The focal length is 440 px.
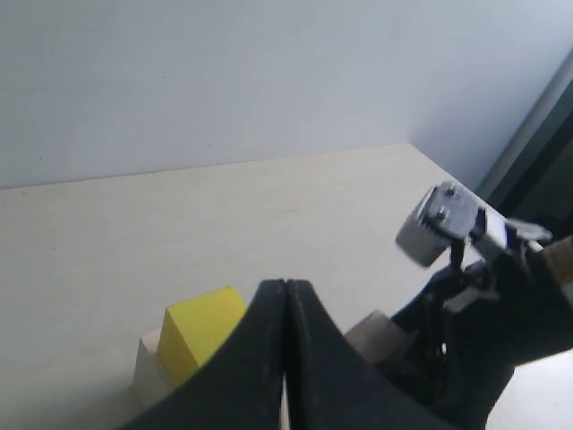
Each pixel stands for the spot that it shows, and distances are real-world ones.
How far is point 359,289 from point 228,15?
422 millimetres

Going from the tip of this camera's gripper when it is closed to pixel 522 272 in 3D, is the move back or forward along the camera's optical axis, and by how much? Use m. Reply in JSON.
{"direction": "forward", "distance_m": 0.173}

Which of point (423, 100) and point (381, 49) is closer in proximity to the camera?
point (381, 49)

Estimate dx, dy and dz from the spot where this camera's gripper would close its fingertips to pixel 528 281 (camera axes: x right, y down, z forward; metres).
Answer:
(0.157, 0.024, 0.169)

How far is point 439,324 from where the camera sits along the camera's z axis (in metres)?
0.32

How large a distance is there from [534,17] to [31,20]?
1005 millimetres

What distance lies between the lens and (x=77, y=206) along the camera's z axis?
59.9cm

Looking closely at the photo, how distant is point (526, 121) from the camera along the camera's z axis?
1360 millimetres

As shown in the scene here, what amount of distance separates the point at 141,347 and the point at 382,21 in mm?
647

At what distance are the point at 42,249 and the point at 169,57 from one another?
0.29 m

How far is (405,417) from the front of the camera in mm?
61

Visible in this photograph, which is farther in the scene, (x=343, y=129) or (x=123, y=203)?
(x=343, y=129)

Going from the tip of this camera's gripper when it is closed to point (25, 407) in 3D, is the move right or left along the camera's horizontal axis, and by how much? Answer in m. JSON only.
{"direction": "left", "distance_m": 0.230}

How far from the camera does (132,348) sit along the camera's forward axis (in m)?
0.46

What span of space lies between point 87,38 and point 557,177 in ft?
5.92

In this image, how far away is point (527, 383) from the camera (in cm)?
57.1

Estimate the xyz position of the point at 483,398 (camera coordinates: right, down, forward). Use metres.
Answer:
(0.130, 0.133, 0.291)

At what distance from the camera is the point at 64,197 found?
1.987ft

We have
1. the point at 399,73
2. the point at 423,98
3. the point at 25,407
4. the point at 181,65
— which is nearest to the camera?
the point at 25,407

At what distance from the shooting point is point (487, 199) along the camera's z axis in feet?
4.96

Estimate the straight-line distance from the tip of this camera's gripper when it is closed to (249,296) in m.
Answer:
0.45

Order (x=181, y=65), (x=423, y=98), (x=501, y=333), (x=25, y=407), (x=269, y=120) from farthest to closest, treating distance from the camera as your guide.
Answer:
1. (x=423, y=98)
2. (x=269, y=120)
3. (x=181, y=65)
4. (x=25, y=407)
5. (x=501, y=333)

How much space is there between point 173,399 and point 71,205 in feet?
1.96

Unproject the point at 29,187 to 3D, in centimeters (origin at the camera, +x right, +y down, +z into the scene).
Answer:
(-34.5, -1.0, 60.3)

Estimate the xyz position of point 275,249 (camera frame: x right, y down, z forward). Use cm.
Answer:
(-1.4, 7.9, 64.0)

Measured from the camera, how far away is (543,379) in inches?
22.99

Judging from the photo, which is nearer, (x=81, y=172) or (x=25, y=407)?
(x=25, y=407)
